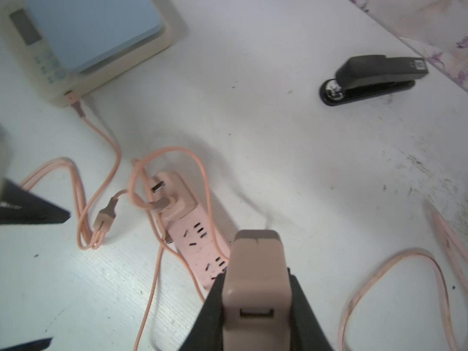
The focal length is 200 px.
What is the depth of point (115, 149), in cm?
24.9
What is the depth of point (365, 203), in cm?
27.6
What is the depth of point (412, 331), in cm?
25.7
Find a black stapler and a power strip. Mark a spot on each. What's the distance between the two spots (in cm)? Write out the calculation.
Black stapler: pixel (372, 76), depth ≈ 24.0 cm
Power strip: pixel (200, 250), depth ≈ 22.0 cm
Gap across the image ≈ 27.9 cm
Depth gap = 24.0 - 22.0 = 2.0 cm
Distance = sqrt(gap across the image^2 + depth gap^2) = sqrt(27.9^2 + 2.0^2) = 28.0 cm
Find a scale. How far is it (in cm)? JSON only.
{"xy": [77, 41], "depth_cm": 23.3}
